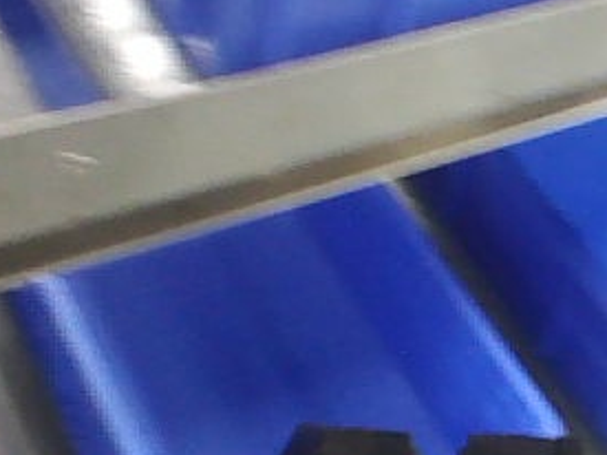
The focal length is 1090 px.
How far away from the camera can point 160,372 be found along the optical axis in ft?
3.47

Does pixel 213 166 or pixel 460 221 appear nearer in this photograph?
pixel 213 166

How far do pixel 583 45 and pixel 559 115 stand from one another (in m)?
0.06

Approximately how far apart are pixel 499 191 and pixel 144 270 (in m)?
0.38

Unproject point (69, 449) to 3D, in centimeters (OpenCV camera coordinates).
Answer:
(-21.1, 20.3, 101.3)

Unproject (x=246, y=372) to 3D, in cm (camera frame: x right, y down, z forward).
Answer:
(-5.6, 14.2, 107.1)

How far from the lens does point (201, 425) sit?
40.34 inches

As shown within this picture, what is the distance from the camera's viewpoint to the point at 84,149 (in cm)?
49.0

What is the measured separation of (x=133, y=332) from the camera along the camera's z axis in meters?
1.09

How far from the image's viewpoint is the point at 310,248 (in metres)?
1.18

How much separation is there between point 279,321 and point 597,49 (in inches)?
22.34

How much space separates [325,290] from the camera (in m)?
1.15

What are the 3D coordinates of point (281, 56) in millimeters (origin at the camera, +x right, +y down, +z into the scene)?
(-10, -83, 534)

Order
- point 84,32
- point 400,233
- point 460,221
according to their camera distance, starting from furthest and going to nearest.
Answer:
point 460,221 → point 400,233 → point 84,32

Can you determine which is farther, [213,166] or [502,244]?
[502,244]

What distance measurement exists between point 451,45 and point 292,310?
609mm

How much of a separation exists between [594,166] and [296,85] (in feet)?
1.89

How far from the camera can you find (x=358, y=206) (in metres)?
1.07

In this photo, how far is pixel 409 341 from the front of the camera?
3.468ft

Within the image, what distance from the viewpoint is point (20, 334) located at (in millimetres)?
1091

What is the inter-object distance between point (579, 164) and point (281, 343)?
345 mm

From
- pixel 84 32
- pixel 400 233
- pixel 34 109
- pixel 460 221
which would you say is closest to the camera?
pixel 34 109

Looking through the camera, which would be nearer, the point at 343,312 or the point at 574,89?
the point at 574,89
